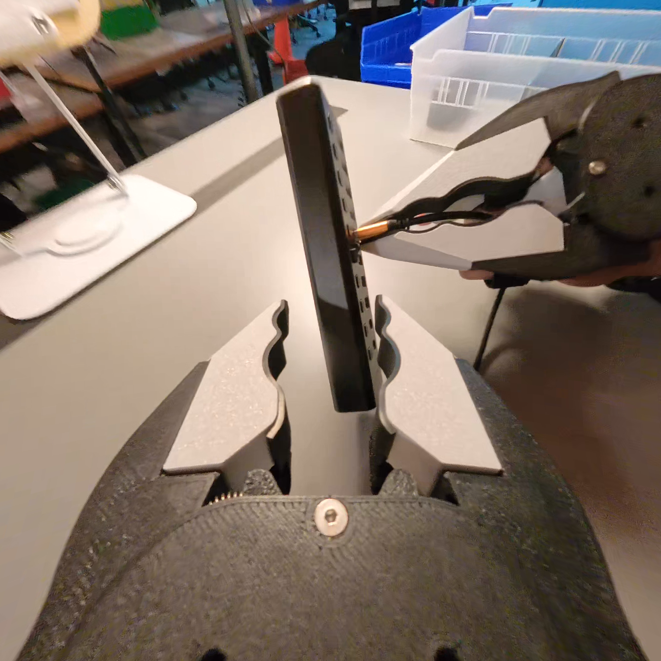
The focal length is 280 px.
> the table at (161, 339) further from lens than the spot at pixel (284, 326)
Yep.
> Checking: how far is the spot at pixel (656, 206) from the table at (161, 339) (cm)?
About 32.6 centimetres.
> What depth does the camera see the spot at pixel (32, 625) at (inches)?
About 5.9 inches.
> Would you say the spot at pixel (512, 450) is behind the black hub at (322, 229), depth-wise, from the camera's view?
Nope.
